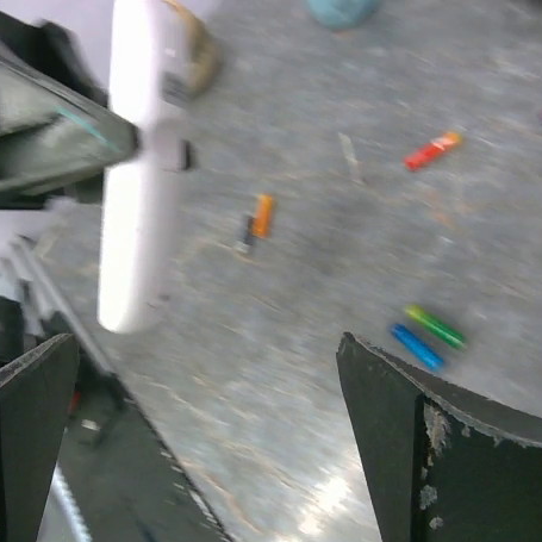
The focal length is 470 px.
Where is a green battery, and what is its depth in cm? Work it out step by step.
Pixel: (417, 315)
Edges: (405, 307), (464, 346)
Apparent size = sqrt((464 - 405)^2 + (346 - 307)^2) = 71 px
True size ≈ 4.8 cm
Distance = focal length * true size / apparent size = 470 * 4.8 / 71 = 31.8 cm
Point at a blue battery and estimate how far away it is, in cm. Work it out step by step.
Pixel: (427, 356)
Edges: (393, 325), (440, 368)
Apparent size = sqrt((440 - 393)^2 + (368 - 325)^2) = 64 px
True size ≈ 4.2 cm
Distance = focal length * true size / apparent size = 470 * 4.2 / 64 = 30.8 cm
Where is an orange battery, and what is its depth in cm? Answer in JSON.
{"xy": [450, 139], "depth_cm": 36.7}
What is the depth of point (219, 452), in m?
0.395
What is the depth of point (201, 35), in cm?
56.0
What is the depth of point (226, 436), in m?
0.397
